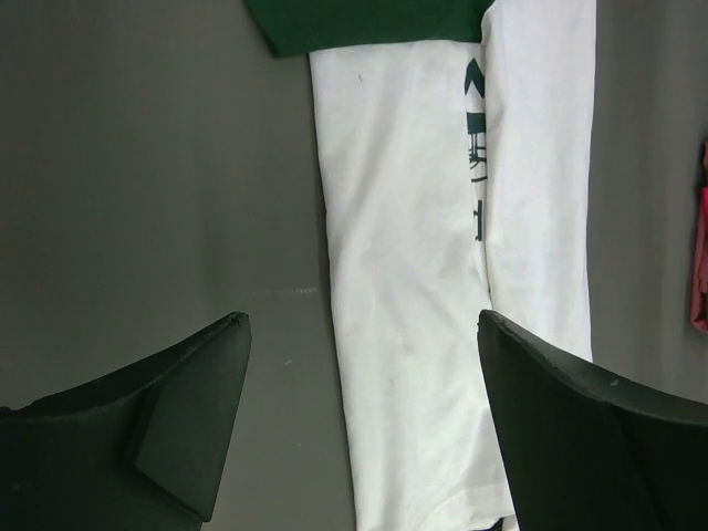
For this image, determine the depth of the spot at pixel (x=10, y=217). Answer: 0.183 m
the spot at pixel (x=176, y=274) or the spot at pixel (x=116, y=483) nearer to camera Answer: the spot at pixel (x=116, y=483)
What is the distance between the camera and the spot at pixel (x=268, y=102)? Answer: 0.233 m
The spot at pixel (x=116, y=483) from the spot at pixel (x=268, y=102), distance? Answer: 0.205 m
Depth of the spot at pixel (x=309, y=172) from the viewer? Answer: 0.248 m
